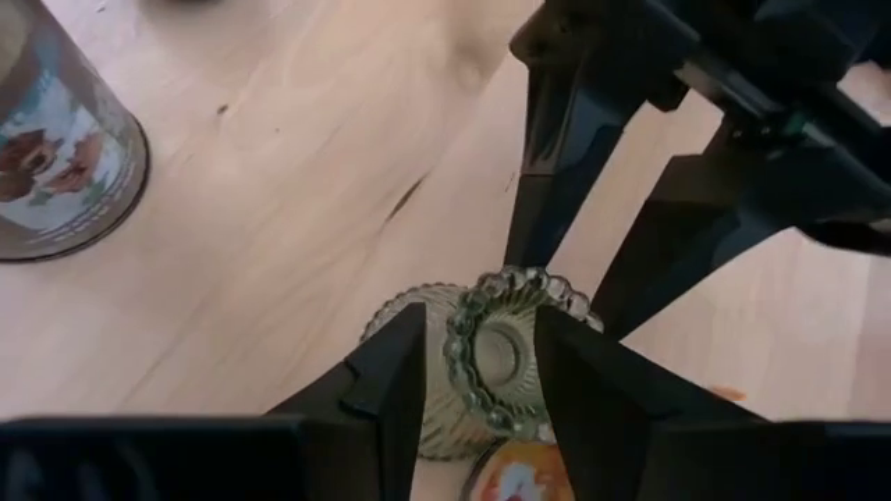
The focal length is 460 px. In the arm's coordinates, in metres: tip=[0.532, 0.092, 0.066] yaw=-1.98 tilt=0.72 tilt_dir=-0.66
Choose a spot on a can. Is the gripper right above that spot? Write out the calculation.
Can: at (73, 137)
Spot straight below the gripper: (474, 333)
Gap right in the picture ≈ -0.114 m
Gap up in the picture ≈ 0.054 m
Picture right, in the arm's axes = (cos(yaw), sin(yaw)) = (cos(-1.98), sin(-1.98)) = (-0.398, -0.917)
Picture up, in the arm's axes = (-sin(yaw), cos(yaw)) = (0.917, -0.398)
Move = gap right × picture right + gap up × picture up = -0.114 × (-0.398, -0.917) + 0.054 × (0.917, -0.398) = (0.095, 0.083) m
Goal = tip + move = (0.532, 0.092) + (0.095, 0.083) = (0.627, 0.175) m
Distance to move = √(0.095² + 0.083²) = 0.126 m
Lined up (within 0.02 m)? 0.126 ≥ 0.02, so no
